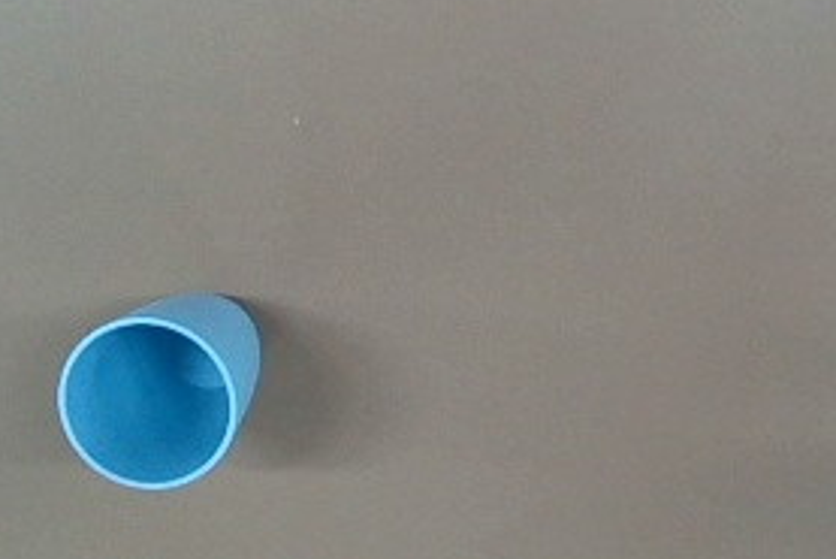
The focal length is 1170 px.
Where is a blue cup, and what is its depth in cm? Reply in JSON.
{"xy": [158, 385], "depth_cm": 58.4}
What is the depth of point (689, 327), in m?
0.61
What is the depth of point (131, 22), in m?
0.59
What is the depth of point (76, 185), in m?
0.60
